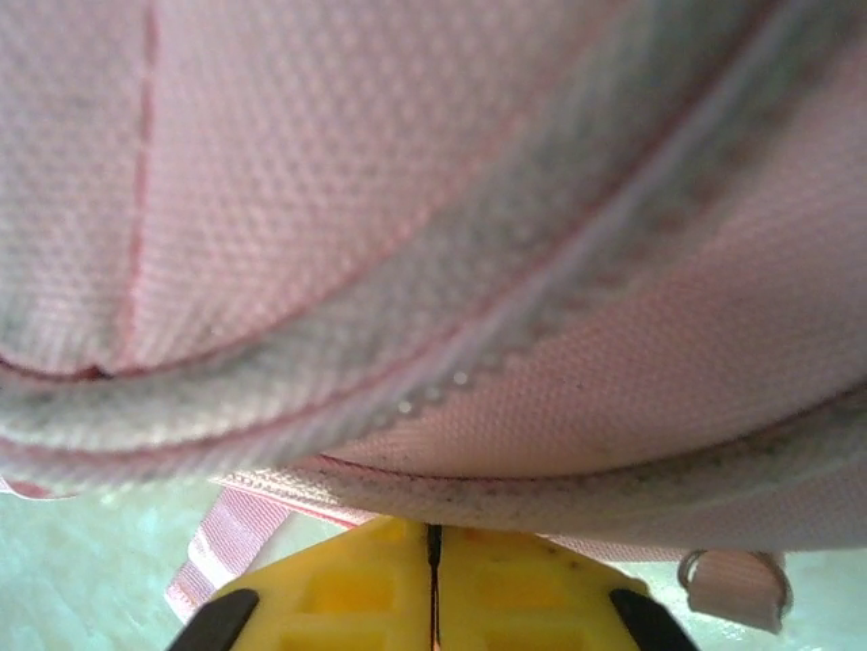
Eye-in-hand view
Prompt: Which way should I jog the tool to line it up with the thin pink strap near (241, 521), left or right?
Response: Left.

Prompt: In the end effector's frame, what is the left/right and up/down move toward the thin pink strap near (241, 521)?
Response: 2.7 inches left; 2.8 inches down.

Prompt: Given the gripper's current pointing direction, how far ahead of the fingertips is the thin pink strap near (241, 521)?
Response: 2.9 inches.

